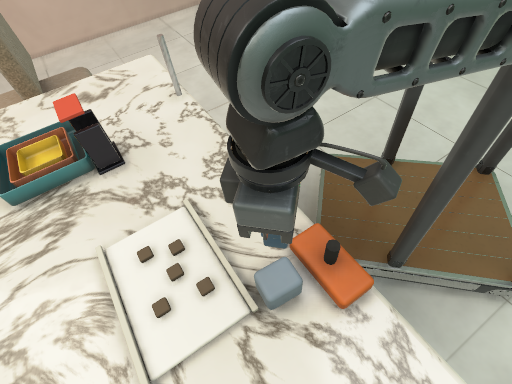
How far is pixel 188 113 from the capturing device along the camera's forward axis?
761 millimetres

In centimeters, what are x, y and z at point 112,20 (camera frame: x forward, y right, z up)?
(288.4, -141.5, 169.1)

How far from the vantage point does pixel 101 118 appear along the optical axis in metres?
0.780

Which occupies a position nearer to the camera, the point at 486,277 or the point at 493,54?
the point at 493,54

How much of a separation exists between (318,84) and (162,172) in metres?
0.531

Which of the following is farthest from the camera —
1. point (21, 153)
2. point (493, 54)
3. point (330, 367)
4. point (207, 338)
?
point (21, 153)

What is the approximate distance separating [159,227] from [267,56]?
45.5 cm

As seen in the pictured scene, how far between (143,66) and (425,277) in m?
1.219

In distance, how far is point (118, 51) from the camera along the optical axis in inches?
105.34

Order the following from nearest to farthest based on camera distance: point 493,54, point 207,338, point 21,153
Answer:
point 493,54, point 207,338, point 21,153

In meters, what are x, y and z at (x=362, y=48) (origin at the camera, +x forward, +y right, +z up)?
(0.165, 0.060, 0.081)

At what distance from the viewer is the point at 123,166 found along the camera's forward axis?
0.658 meters

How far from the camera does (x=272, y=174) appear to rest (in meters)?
0.211

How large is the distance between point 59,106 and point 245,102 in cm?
56.2

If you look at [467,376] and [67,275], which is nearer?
[67,275]

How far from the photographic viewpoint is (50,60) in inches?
105.52

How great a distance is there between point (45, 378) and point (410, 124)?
6.308ft

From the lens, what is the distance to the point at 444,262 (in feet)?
3.507

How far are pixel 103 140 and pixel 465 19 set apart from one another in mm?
614

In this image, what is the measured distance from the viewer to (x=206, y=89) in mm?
2164

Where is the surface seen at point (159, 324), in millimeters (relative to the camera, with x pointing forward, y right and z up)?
(430, -142, -195)

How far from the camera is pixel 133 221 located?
0.562 m

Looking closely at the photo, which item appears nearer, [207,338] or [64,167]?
[207,338]
